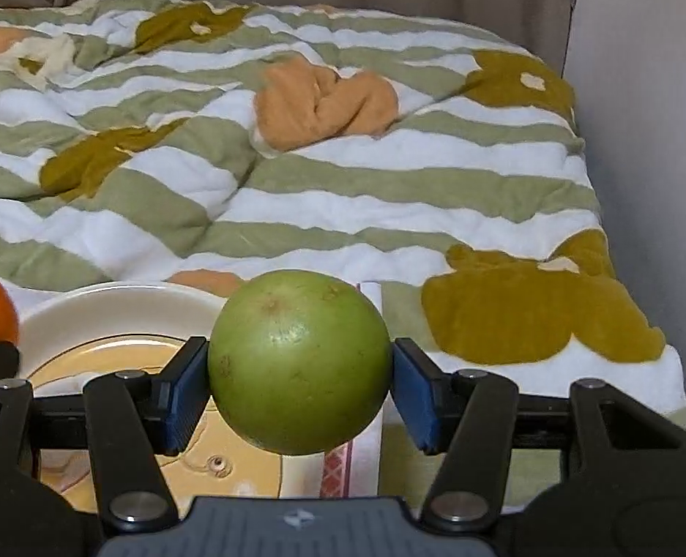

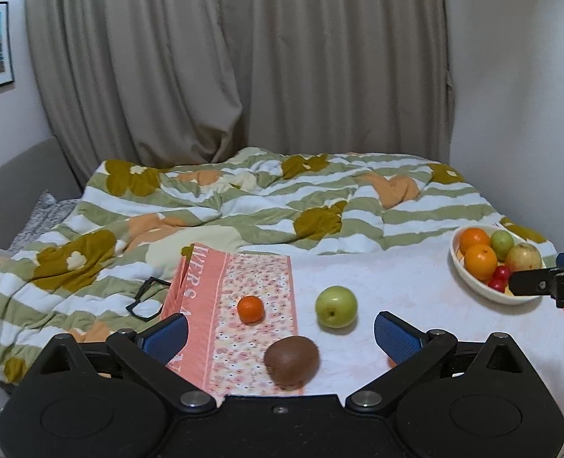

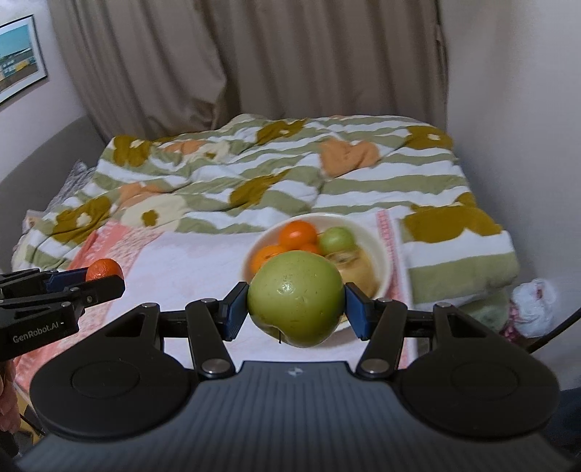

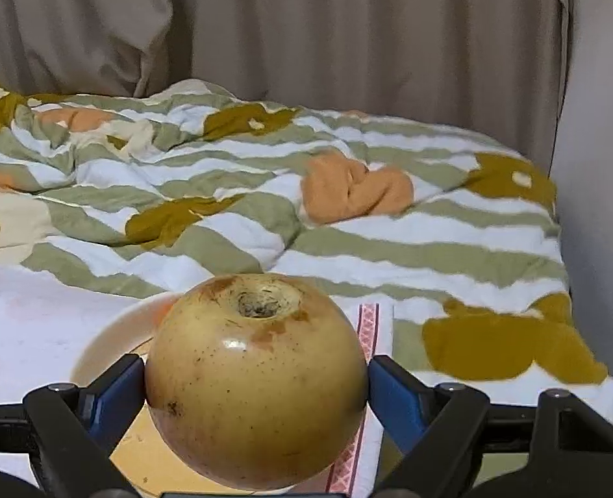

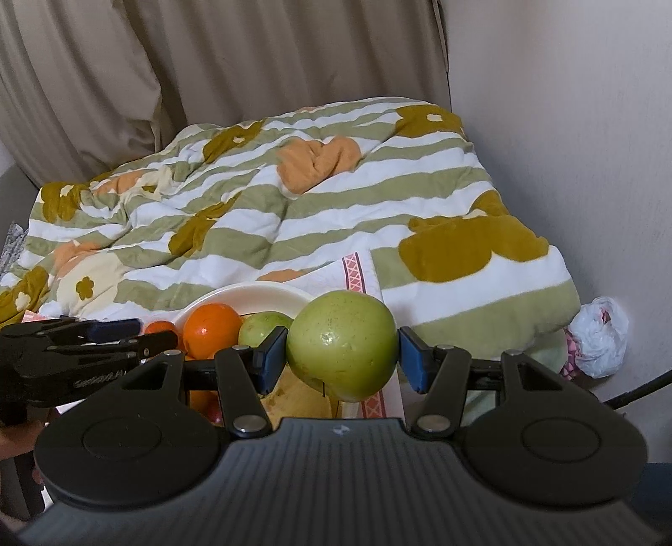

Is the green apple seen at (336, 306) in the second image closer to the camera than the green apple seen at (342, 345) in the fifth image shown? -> no
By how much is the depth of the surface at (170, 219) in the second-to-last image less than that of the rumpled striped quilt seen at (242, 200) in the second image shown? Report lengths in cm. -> 17.3 cm
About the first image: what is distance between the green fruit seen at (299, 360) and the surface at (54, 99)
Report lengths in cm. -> 88.5 cm
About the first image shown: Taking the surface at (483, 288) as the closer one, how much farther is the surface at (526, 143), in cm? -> 25.9 cm
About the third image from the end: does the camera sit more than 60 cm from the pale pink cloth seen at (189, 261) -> no
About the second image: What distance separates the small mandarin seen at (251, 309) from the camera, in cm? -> 36.7 cm
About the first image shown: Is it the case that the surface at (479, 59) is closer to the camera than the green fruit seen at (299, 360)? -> no
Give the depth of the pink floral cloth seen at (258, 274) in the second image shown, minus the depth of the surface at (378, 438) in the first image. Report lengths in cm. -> 18.1 cm
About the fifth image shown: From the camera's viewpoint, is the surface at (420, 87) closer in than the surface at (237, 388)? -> no
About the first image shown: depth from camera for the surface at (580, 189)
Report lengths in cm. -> 68.2 cm
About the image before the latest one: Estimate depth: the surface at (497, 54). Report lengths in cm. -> 123.2 cm
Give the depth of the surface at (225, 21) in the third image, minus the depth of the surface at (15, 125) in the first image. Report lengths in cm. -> 30.9 cm
